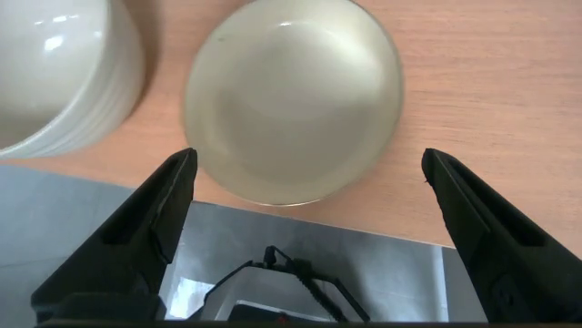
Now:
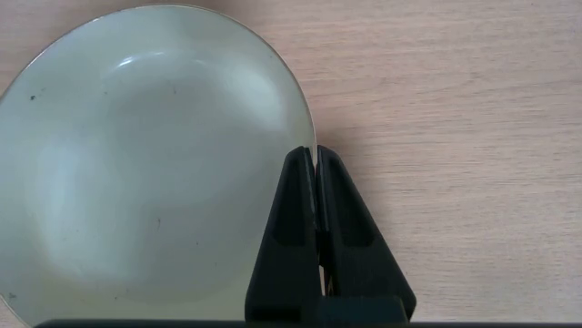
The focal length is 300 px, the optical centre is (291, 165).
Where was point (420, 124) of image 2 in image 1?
[478, 94]
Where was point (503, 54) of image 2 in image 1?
[561, 46]
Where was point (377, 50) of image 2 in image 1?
[454, 36]
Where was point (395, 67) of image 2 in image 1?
[465, 50]
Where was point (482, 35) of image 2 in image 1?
[545, 30]
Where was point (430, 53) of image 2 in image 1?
[497, 41]
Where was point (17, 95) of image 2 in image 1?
[203, 44]
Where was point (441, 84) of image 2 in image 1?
[501, 66]
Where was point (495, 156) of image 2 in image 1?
[535, 124]
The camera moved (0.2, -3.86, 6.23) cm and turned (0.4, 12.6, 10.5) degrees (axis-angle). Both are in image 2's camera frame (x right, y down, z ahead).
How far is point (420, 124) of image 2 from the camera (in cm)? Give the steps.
Match in image 1: (478, 94)
Lens distortion: small
With the camera's turn undone = (478, 94) rotated by (-0.4, -12.6, -10.5) degrees = (383, 79)
Shift in y = 79 - 124 = -45 px
Pixels from centre = 79 - 165 = -86 px
Depth = (focal length × move down - pixels from centre × move ahead) / shift = (300 × (-3.86) - (-86) × 6.23) / (-45) = (-1158 - (-535.78)) / (-45) = -622.22 / (-45) = 13.8 cm
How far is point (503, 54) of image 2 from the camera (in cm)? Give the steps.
Match in image 1: (561, 46)
Lens distortion: small
With the camera's turn undone = (561, 46) rotated by (-0.4, -12.6, -10.5) degrees = (439, 30)
Shift in x = 439 - 503 = -64 px
Pixels from centre = 439 - 291 = 148 px
Depth = (focal length × move right - pixels from centre × move ahead) / shift = (300 × 0.2 - 148 × 6.23) / (-64) = (60 - 922.04) / (-64) = -862.04 / (-64) = 13.5 cm
